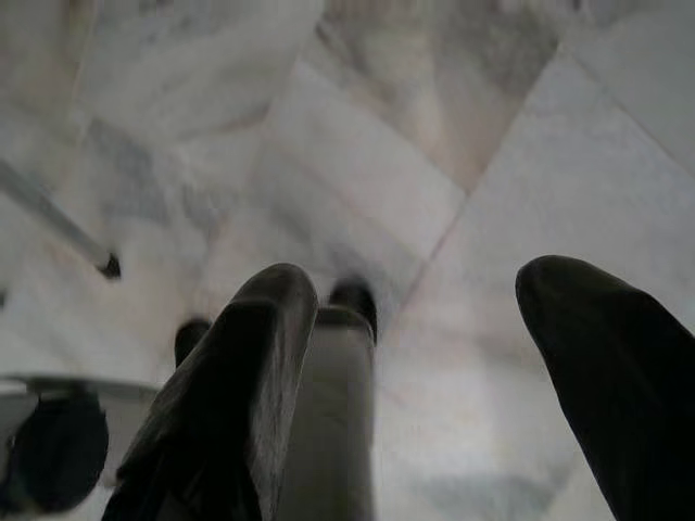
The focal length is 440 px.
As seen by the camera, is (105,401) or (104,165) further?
(104,165)

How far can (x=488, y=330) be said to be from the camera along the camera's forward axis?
0.61 metres

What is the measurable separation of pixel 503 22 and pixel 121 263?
64.3 cm

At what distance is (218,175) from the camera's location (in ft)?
2.10

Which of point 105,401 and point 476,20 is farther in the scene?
point 476,20

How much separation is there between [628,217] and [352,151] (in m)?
0.39

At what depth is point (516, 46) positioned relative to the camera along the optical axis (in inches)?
23.38

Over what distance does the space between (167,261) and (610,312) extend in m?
0.66

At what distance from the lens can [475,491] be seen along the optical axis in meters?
0.63

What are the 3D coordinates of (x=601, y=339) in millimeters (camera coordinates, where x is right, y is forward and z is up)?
(41, 71, -13)

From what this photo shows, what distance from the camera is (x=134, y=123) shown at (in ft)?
2.13

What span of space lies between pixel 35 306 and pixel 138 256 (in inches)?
7.32

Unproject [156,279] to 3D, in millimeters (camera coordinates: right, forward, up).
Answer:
(-281, 654, -35)

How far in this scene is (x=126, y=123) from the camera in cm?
65.0

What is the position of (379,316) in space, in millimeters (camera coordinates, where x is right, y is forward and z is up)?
(46, 627, -86)

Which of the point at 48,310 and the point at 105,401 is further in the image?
the point at 48,310

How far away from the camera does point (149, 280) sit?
65.5cm

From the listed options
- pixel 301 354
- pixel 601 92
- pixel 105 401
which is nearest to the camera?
pixel 301 354

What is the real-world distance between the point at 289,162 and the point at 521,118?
326 millimetres

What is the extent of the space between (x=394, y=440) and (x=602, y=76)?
0.58 metres

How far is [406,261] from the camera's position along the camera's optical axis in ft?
2.03

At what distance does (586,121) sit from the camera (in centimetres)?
59.1

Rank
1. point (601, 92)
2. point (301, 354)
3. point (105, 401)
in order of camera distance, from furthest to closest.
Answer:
point (601, 92) > point (105, 401) > point (301, 354)
